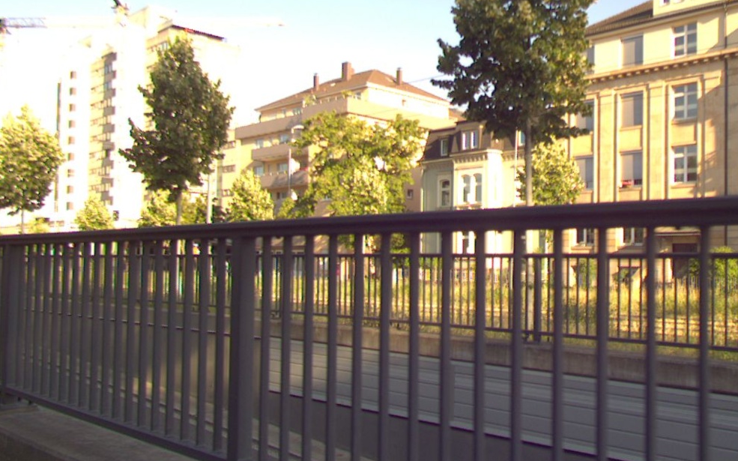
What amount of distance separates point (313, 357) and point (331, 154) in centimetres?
4604

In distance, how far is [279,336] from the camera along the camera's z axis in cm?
1157

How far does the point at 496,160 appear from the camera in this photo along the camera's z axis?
5277 cm

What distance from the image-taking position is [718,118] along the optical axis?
134 feet

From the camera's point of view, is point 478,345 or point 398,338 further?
point 398,338

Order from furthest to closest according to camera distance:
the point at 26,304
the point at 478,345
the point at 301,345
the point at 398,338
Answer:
the point at 301,345
the point at 398,338
the point at 478,345
the point at 26,304

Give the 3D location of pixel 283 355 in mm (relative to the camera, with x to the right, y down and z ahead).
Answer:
(-1260, 1834, 11482)

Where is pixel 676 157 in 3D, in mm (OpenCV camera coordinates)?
(18379, -4315, 42958)

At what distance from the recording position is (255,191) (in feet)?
135

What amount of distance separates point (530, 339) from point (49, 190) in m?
20.8

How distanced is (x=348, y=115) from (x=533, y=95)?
182 ft

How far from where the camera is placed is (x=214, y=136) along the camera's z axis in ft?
56.7

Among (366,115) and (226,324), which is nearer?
(226,324)

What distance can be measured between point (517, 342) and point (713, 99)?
38.5 metres

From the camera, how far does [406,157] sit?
5953 cm

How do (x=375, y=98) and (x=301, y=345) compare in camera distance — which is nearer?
(x=301, y=345)

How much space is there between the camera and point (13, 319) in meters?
4.68

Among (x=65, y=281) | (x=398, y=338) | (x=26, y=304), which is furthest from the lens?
(x=398, y=338)

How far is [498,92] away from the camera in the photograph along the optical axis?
31.8 ft

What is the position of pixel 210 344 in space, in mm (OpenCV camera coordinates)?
(-2617, 1853, 12937)

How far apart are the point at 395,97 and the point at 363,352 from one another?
200 feet

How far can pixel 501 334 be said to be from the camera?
10.3 meters

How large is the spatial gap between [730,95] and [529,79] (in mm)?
36139
